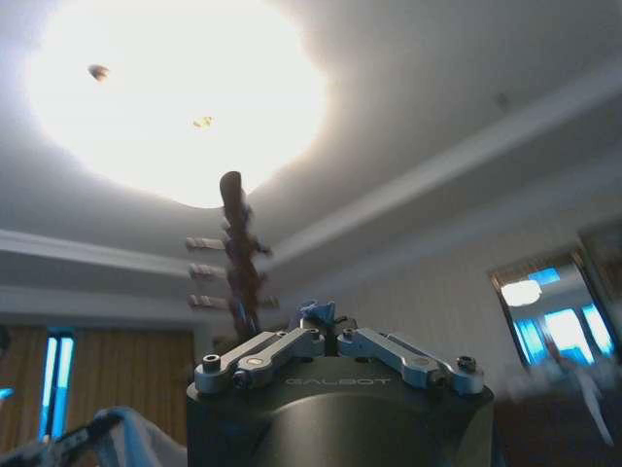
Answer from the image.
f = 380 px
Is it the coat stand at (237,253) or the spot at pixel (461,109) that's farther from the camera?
The spot at pixel (461,109).
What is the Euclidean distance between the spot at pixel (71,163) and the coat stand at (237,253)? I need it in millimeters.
About 1854 mm.
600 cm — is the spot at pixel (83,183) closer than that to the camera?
Yes.
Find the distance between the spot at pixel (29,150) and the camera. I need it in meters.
About 2.184 m.
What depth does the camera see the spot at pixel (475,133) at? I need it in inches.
About 106.7 in.
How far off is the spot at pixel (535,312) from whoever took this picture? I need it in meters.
About 3.159 m.
